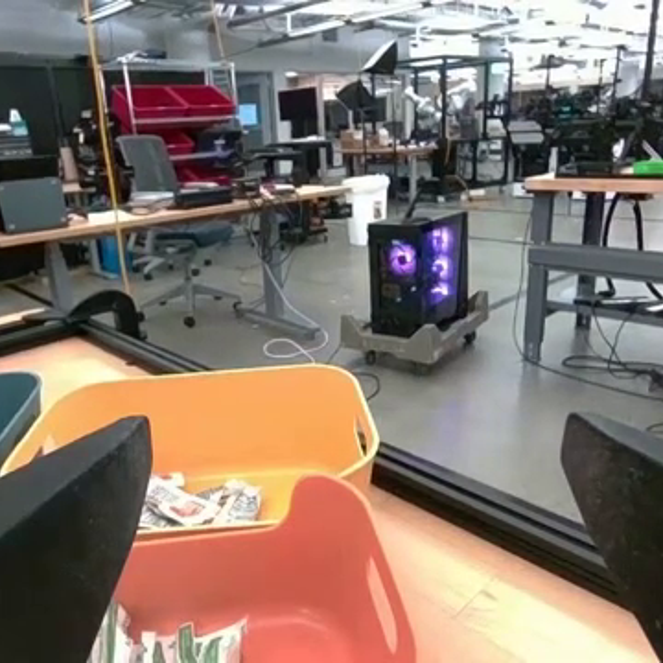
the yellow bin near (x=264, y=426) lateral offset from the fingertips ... left: 0.034 m
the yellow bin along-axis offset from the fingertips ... 0.296 m
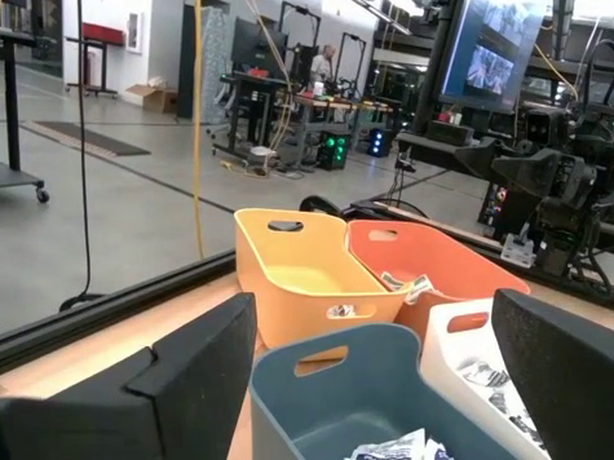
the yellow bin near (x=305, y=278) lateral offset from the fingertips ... left: 0.045 m
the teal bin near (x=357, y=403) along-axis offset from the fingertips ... 0.162 m
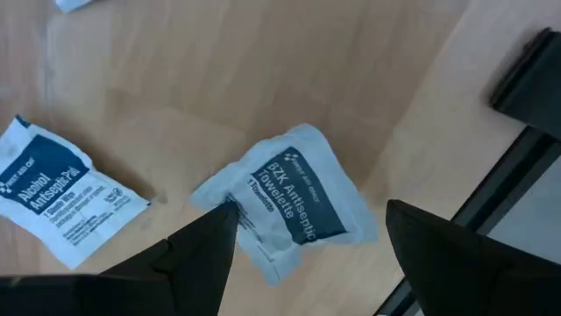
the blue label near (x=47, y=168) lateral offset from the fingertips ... left: 0.093 m
